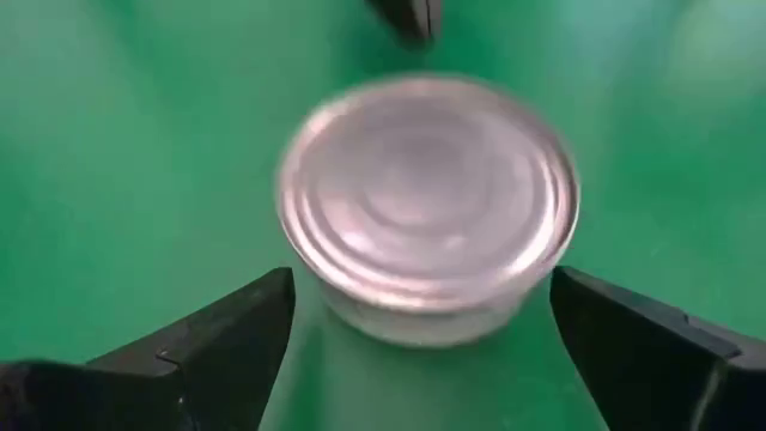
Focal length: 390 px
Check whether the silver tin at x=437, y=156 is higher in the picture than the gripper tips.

Yes.

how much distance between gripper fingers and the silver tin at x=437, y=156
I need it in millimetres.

From the fingertips, the distance to the silver tin at x=437, y=156 comes to 36mm.

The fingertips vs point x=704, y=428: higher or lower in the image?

The fingertips are higher in the image.

